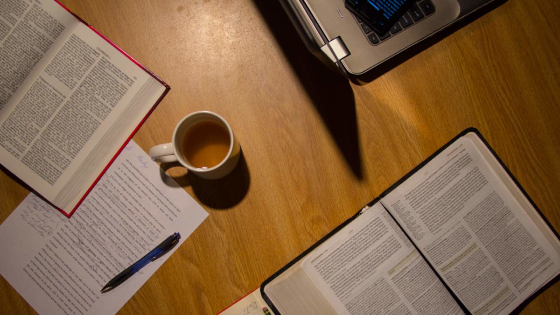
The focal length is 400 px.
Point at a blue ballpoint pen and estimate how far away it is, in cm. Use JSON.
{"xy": [143, 262], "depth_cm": 57.9}
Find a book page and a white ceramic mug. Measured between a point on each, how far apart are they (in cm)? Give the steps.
Book page: pixel (377, 271), depth ≈ 57.0 cm
White ceramic mug: pixel (177, 147), depth ≈ 52.3 cm
Offset across the image ≈ 32.2 cm
Depth offset = 57.0 - 52.3 = 4.7 cm
Total distance = √(offset across the image² + depth offset²) = √(32.2² + 4.7²) = 32.5 cm
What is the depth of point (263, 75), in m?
0.593
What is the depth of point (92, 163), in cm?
59.0
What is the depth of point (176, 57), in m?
0.597
